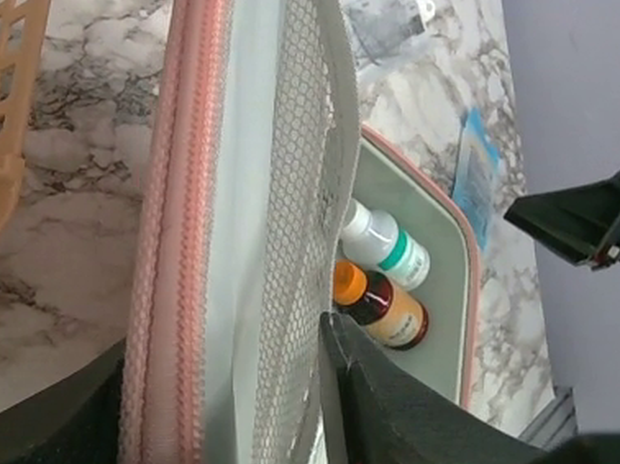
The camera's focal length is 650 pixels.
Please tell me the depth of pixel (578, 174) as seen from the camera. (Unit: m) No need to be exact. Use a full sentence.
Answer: Pixel (578, 174) appears at a camera distance of 0.90m.
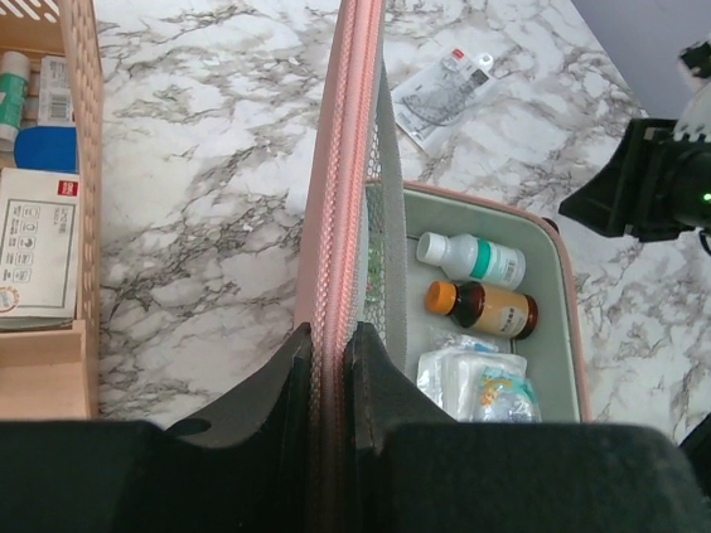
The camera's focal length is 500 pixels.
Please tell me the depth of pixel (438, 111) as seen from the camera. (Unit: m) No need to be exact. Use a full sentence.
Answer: Pixel (438, 111) appears at a camera distance of 0.57m.
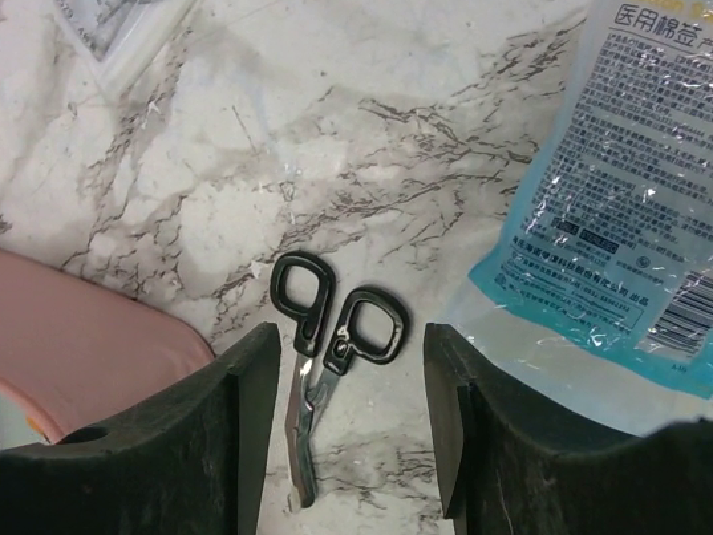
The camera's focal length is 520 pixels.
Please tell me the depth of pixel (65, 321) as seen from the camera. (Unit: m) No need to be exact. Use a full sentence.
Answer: Pixel (65, 321) appears at a camera distance of 0.26m.
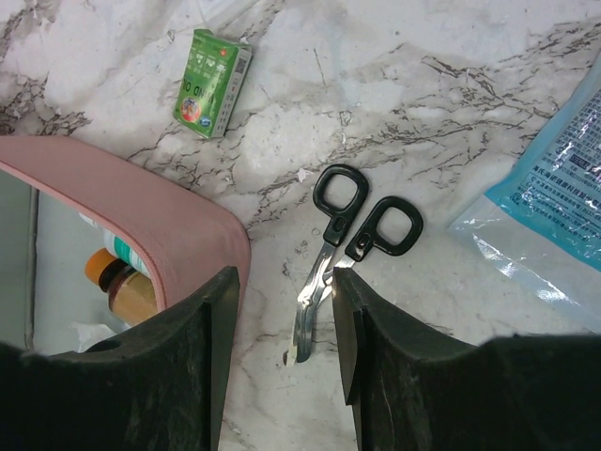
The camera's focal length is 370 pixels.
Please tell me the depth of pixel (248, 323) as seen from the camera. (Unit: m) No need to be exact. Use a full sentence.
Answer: Pixel (248, 323) appears at a camera distance of 0.27m.
